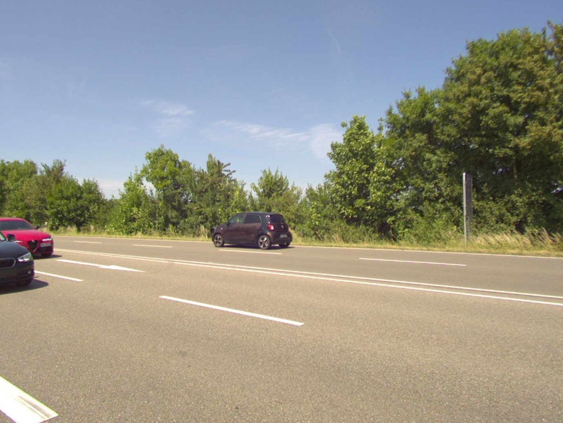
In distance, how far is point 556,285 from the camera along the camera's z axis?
337 inches

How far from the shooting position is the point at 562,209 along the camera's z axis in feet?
56.5

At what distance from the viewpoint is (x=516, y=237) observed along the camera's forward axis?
17.9 m

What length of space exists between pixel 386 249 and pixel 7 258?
13113 mm

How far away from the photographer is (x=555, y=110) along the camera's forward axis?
16064 mm

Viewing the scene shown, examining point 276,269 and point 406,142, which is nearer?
point 276,269

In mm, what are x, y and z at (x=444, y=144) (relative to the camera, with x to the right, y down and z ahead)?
(8235, -3317, 21691)

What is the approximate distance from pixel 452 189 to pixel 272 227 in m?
9.16

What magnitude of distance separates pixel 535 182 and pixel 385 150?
7.00m

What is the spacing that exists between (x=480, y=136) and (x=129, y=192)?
26.2 metres

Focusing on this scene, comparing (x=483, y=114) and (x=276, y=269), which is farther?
(x=483, y=114)

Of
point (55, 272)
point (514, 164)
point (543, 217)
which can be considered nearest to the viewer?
point (55, 272)

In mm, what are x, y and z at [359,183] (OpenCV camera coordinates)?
(4071, -1437, 22036)

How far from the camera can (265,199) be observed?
88.8 ft

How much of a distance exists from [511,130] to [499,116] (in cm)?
78

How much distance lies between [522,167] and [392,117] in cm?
620

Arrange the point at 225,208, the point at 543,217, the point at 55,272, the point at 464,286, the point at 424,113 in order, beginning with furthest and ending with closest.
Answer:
1. the point at 225,208
2. the point at 424,113
3. the point at 543,217
4. the point at 55,272
5. the point at 464,286

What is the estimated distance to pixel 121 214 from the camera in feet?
109

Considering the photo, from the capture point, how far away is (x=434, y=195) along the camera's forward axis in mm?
20598

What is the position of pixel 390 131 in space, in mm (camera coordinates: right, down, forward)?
(5654, -4066, 22017)

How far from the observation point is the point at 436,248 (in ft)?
58.4

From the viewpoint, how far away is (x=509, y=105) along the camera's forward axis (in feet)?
62.1

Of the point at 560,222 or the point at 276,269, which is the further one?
the point at 560,222
